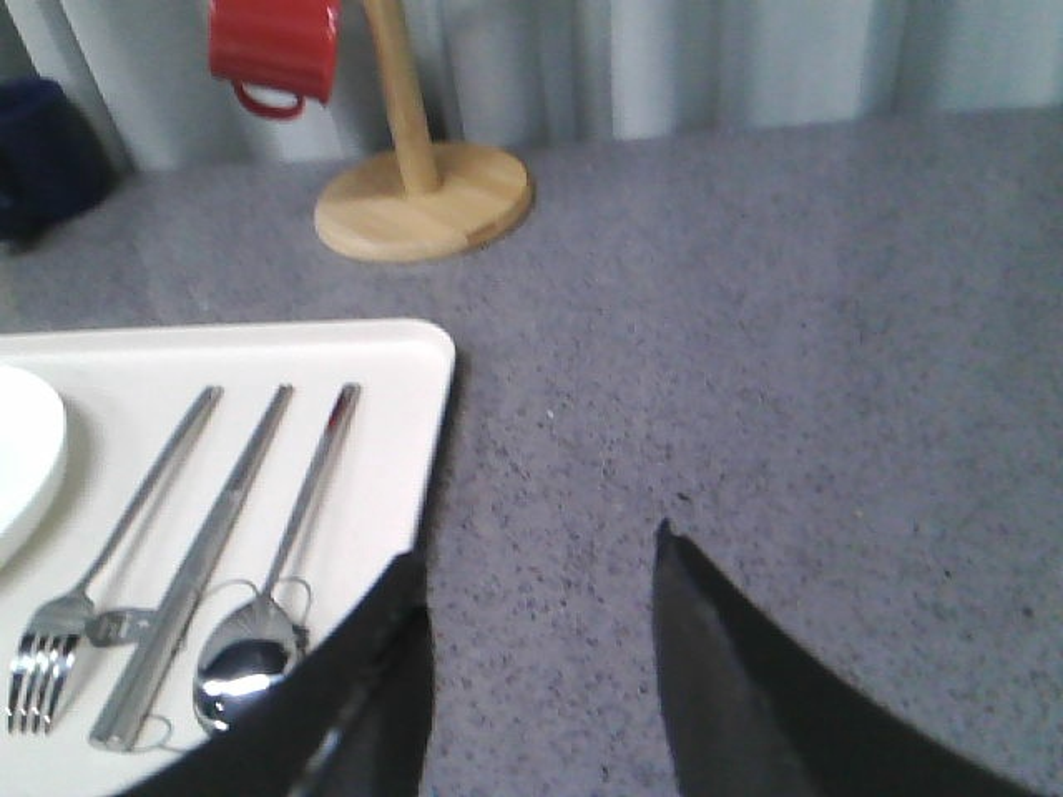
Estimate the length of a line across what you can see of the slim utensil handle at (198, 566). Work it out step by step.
Real size ≈ 18.5 cm
Opposite edges: (107, 748), (289, 385)
Apparent size = sqrt((289 - 107)^2 + (748 - 385)^2) = 406 px
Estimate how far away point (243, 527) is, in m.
0.355
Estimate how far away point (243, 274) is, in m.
0.520
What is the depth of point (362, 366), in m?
0.433
